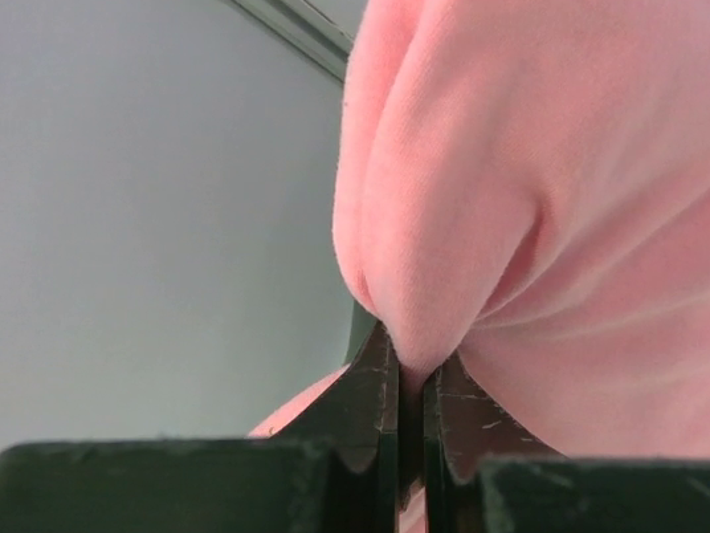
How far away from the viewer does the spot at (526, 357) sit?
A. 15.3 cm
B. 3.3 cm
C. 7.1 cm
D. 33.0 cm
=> A
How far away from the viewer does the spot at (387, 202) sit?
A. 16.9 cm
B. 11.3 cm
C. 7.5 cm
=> B
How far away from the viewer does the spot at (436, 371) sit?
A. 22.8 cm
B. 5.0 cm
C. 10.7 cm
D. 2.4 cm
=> C
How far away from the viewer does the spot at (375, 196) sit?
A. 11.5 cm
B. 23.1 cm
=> A
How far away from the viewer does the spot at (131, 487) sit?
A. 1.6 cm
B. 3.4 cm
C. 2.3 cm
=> B
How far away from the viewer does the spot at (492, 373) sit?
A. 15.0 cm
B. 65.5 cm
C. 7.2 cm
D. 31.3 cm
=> A
